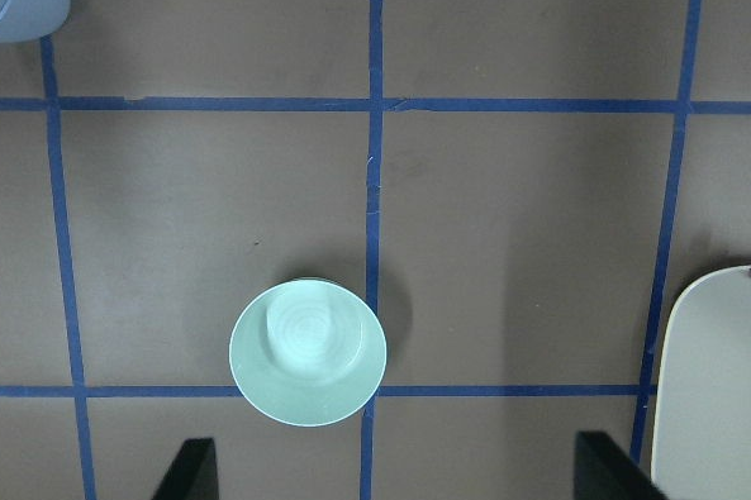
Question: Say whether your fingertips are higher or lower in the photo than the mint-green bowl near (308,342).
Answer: Lower

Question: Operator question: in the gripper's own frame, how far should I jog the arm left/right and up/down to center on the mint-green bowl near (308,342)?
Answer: Left 1.8 inches / down 2.3 inches

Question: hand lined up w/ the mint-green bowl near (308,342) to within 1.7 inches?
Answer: No

